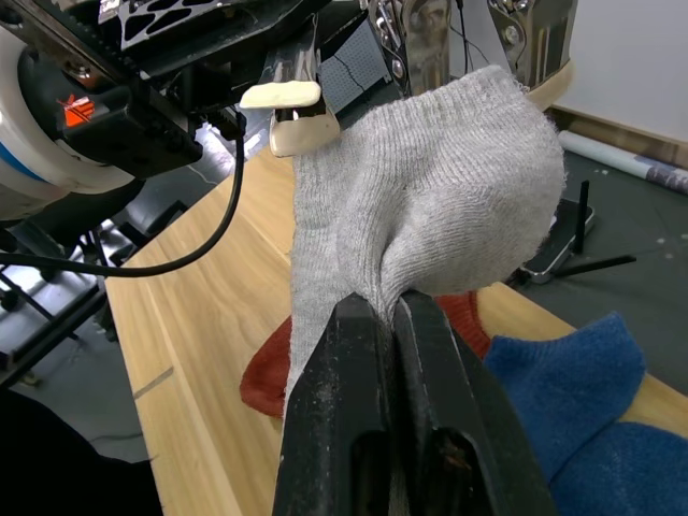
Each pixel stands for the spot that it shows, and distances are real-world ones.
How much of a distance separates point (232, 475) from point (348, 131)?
262 mm

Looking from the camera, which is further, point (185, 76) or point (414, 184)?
point (185, 76)

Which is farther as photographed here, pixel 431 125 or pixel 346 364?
pixel 431 125

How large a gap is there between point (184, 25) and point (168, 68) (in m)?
0.013

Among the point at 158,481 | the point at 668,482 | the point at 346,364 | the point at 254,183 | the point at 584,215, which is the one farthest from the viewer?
the point at 584,215

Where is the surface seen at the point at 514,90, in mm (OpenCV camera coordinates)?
(43, -42, 105)

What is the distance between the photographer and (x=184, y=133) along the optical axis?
0.458 feet

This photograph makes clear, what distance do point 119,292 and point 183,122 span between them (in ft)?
1.360

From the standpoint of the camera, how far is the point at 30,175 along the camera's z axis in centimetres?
15.3

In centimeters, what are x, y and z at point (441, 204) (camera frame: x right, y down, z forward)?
(2.2, -1.1, 9.4)

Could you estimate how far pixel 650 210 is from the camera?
943 millimetres

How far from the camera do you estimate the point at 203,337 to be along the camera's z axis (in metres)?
0.378

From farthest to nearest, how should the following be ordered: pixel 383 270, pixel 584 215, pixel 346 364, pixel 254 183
pixel 584 215 > pixel 254 183 > pixel 383 270 > pixel 346 364

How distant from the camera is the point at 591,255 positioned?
93.7 centimetres

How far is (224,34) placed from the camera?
11.4 centimetres

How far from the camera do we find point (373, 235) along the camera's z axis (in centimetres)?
9.5

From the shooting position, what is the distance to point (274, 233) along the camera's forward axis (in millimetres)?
427

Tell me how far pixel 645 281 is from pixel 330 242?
3.223 ft

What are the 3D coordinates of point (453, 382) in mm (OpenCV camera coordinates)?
(16, 19, 63)

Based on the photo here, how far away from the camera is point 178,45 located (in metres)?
0.120

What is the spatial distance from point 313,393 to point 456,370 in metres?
0.022

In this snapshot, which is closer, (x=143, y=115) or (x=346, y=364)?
(x=346, y=364)
